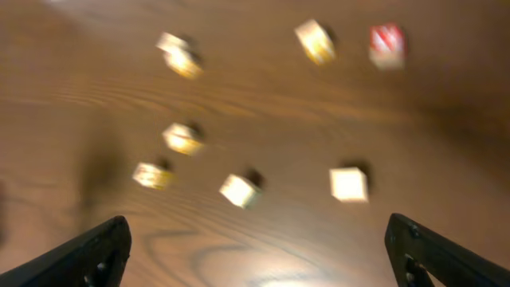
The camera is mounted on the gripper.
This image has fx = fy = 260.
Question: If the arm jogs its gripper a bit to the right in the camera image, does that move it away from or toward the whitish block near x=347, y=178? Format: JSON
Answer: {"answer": "toward"}

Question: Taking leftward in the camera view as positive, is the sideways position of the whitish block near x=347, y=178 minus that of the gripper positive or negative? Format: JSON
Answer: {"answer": "negative"}

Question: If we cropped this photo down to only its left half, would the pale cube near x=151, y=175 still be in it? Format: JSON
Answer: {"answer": "yes"}

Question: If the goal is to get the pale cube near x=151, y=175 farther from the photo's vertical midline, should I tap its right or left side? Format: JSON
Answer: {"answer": "right"}

